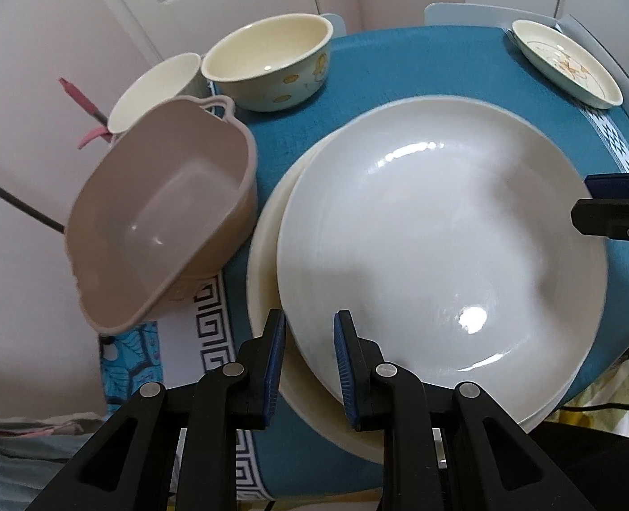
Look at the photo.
<question>Roughly how far is the white plate located at (440,252) from the worktop located at (400,91) in the actual scene?</question>
<answer>20.8 centimetres</answer>
<question>Report the point-to-point distance between pixel (343,169) and pixel (222,173).</question>
<answer>14.3 centimetres</answer>
<question>Give me the direct distance from pixel (519,144) to pixel (489,251).</question>
<answer>8.1 centimetres</answer>
<question>I'd like the distance from the camera to pixel (222,173).</question>
<answer>25.1 centimetres</answer>
<question>At what distance from the camera does the worktop located at (400,91) appear?</question>
<answer>25.8 centimetres</answer>
